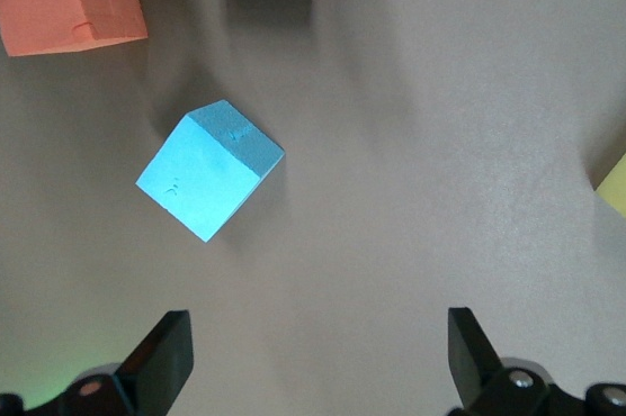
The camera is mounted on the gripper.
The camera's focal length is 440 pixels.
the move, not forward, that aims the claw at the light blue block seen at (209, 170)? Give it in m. Left by 0.071 metres, up by 0.040 metres.
